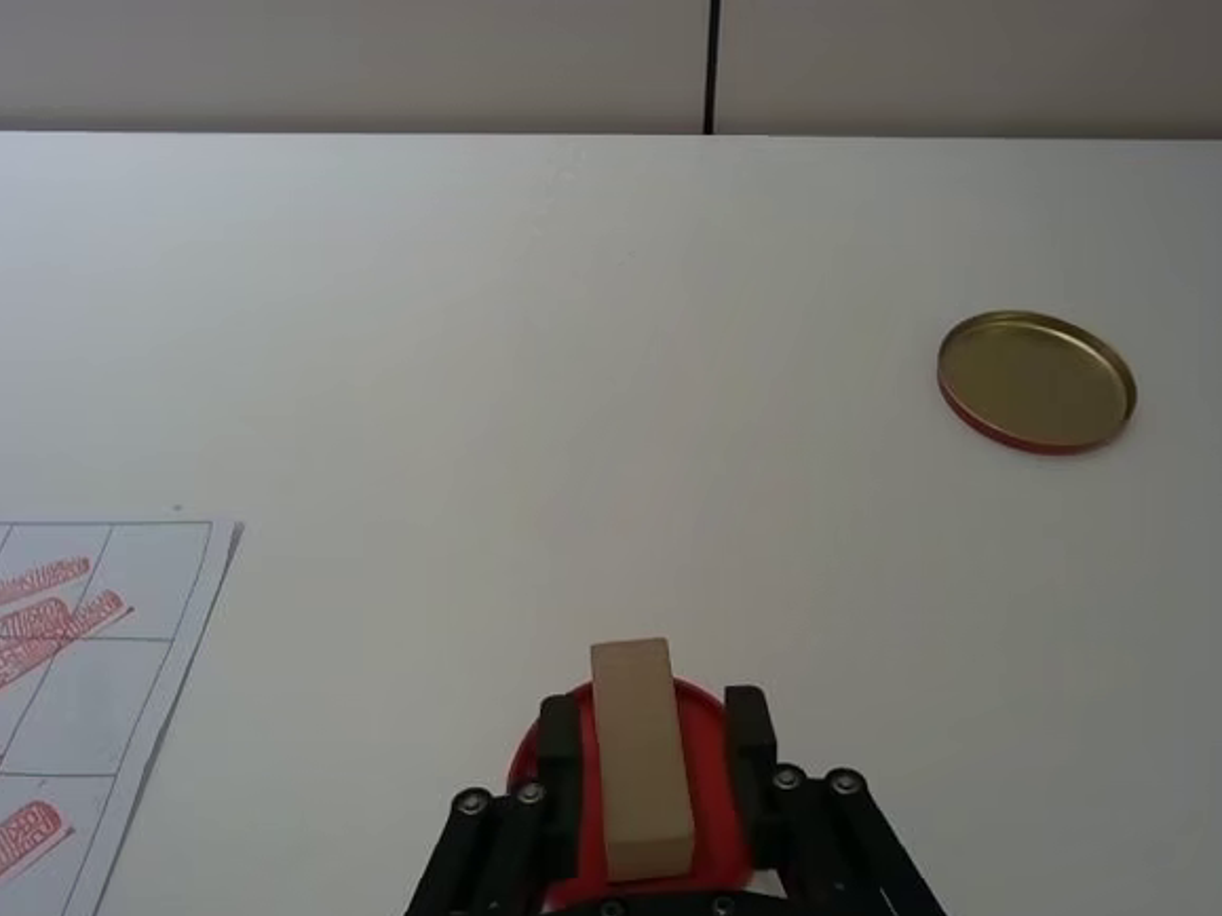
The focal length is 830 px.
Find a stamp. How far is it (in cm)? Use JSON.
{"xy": [638, 756], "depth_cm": 16.2}
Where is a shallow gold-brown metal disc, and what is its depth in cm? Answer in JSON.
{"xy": [1037, 383], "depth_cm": 27.3}
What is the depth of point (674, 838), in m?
0.155
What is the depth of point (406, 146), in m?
0.358
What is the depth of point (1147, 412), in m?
0.271
